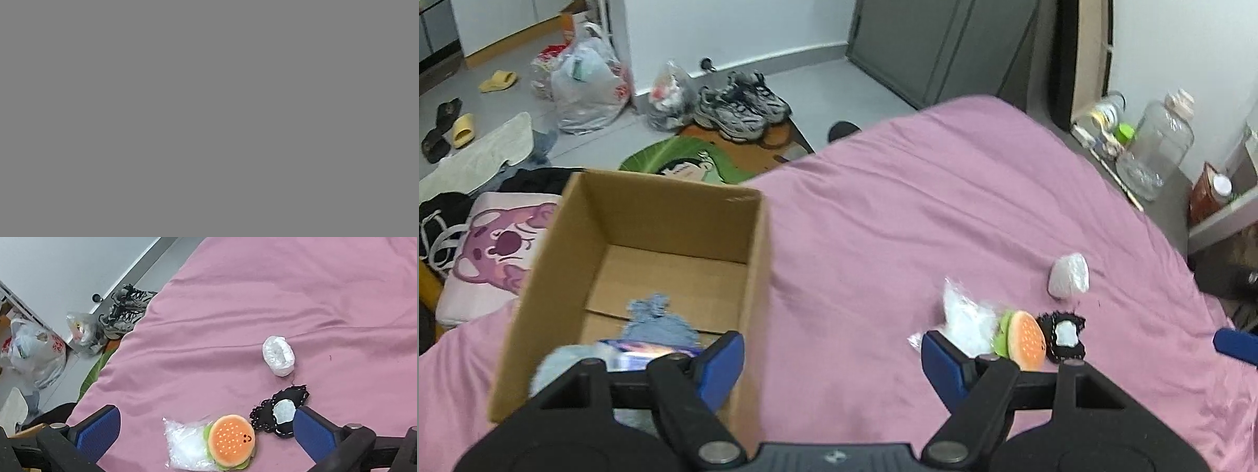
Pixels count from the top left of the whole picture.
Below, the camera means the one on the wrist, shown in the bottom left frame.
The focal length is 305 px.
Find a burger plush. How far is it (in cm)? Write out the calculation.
Pixel: (233, 441)
Opposite edges: (207, 444), (255, 439)
Span in pixels = √((255 - 207)² + (444 - 439)²) = 48 px
Actual span ≈ 4.9 cm
Depth = focal length · actual span / span in pixels = 305 · 4.9 / 48 = 31.1 cm
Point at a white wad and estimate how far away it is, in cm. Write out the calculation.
Pixel: (279, 355)
Opposite edges: (266, 338), (291, 373)
Span in pixels = √((291 - 266)² + (373 - 338)²) = 43 px
Actual span ≈ 4.7 cm
Depth = focal length · actual span / span in pixels = 305 · 4.7 / 43 = 33.3 cm
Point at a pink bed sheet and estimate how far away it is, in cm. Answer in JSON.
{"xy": [361, 294], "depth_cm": 35.5}
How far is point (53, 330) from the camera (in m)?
1.279
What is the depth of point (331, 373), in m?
0.315
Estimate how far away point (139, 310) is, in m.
1.228
